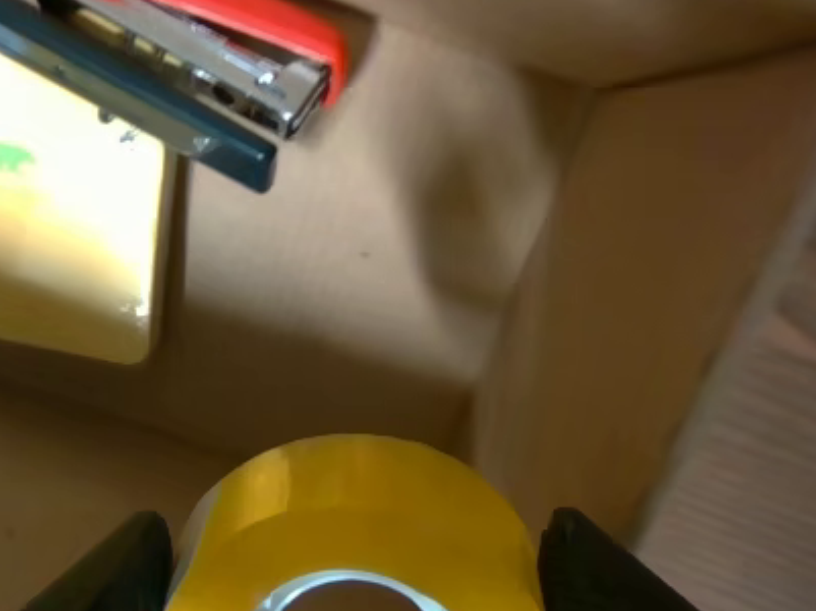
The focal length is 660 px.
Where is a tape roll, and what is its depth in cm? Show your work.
Position in the image: (348, 510)
Edge pixels: (180, 563), (534, 563)
Span in pixels = 534 − 180 = 354 px
True span ≈ 4.4 cm
Depth = focal length × true span / span in pixels = 660 × 4.4 / 354 = 8.2 cm
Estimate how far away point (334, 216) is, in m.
0.176
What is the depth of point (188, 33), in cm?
14.6
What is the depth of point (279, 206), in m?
0.176
